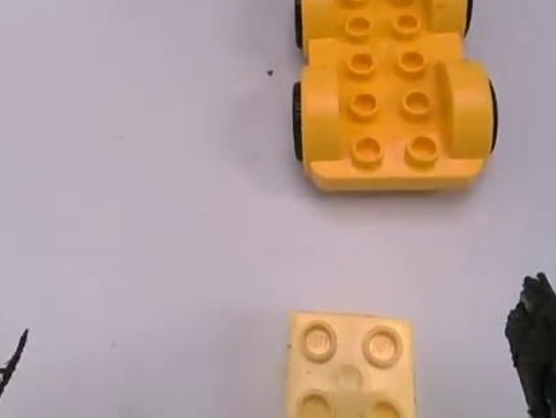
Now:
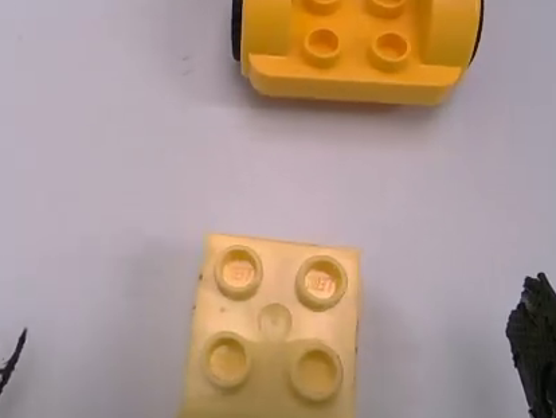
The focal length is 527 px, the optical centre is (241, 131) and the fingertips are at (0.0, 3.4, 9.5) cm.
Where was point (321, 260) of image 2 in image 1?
[381, 329]
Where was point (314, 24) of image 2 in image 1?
[359, 134]
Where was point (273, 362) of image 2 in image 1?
[351, 412]
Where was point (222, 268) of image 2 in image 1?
[305, 338]
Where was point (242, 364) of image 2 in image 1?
[327, 415]
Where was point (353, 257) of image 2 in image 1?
[407, 326]
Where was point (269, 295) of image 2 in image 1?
[342, 358]
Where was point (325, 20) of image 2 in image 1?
[368, 129]
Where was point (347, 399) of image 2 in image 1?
out of view
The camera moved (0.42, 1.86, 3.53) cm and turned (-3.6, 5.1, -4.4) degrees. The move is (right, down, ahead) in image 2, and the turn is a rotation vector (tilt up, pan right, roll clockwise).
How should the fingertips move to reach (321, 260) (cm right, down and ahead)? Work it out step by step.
In image 1: (381, 329)
Lens distortion: small
Corrected for the turn = (381, 329) rotated by (3.6, -5.1, 4.4) degrees = (316, 297)
Disparity in y = 297 - 260 = 37 px
Pixels from centre = 297 - 131 = 166 px
Depth = (focal length × move down - pixels from centre × move ahead) / disparity = (527 × 1.86 - 166 × 3.53) / 37 = (980.22 - 585.98) / 37 = 394.24 / 37 = 10.7 cm
Right of the camera = (x - centre x) × depth / focal length = (321 - 241) × 10.7 / 527 = 1.6 cm
Down from the camera = (y - centre y) × depth / focal length = (260 - 131) × 10.7 / 527 = 2.6 cm
Offset = (right, down, depth) - fingertips = (1.6, 2.6, 10.7) - (0.0, 3.4, 9.5) = (1.6, -0.8, 1.2) cm
Between the fingers? maybe
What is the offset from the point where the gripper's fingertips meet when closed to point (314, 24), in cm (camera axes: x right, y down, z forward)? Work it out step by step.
In image 1: (359, 134)
Lens distortion: small
Corrected for the turn = (359, 134) rotated by (3.6, -5.1, 4.4) degrees = (311, 108)
Disparity in y = 108 - 24 = 84 px
Pixels from centre = 108 - 131 = -23 px
Depth = (focal length × move down - pixels from centre × move ahead) / disparity = (527 × 1.86 - (-23) × 3.53) / 84 = (980.22 - (-81.19)) / 84 = 1061.41 / 84 = 12.6 cm
Right of the camera = (x - centre x) × depth / focal length = (314 - 241) × 12.6 / 527 = 1.7 cm
Down from the camera = (y - centre y) × depth / focal length = (24 - 131) × 12.6 / 527 = -2.6 cm
Offset = (right, down, depth) - fingertips = (1.7, -2.6, 12.6) - (0.0, 3.4, 9.5) = (1.7, -6.0, 3.1) cm
Between the fingers? no
